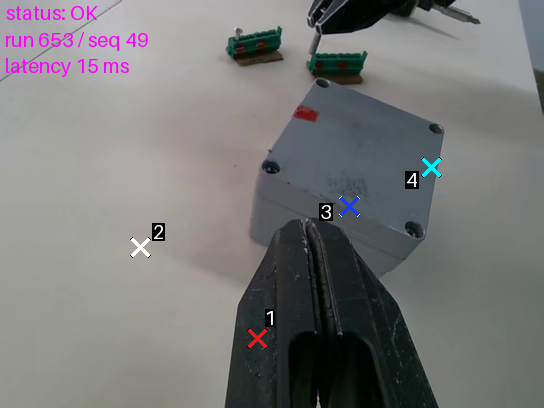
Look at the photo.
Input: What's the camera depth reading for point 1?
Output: approx. 5.7 centimeters
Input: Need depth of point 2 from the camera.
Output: approx. 15.4 centimeters
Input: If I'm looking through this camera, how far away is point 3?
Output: approx. 12.5 centimeters
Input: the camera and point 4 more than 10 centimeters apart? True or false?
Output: true
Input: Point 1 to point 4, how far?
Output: approx. 12.0 centimeters
